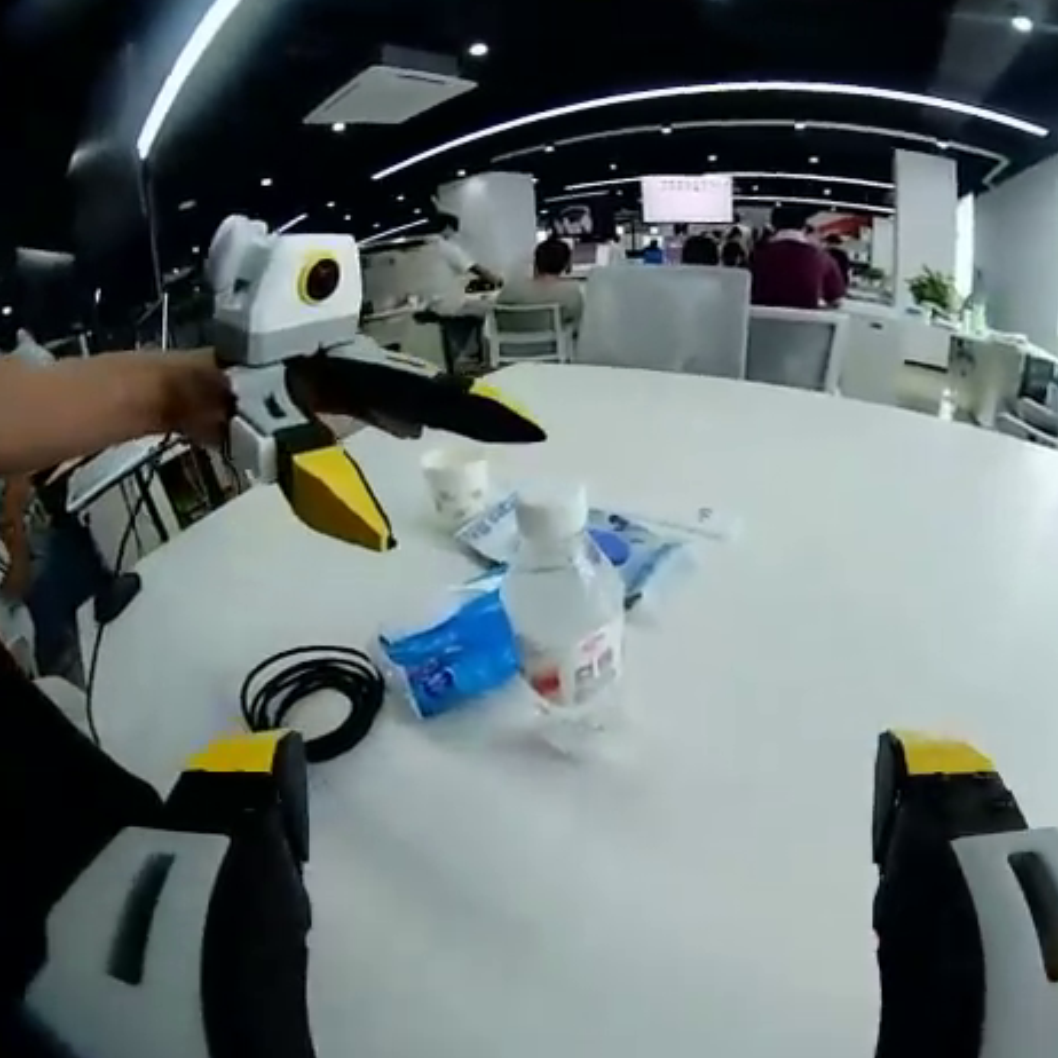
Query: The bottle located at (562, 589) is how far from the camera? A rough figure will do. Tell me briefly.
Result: Approximately 23 cm.
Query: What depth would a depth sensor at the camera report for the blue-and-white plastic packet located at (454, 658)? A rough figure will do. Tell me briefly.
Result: It's about 34 cm away.
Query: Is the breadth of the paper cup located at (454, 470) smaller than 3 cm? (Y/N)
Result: N
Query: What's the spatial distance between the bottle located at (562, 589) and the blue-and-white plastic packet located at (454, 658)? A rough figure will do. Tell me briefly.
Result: Around 15 cm.
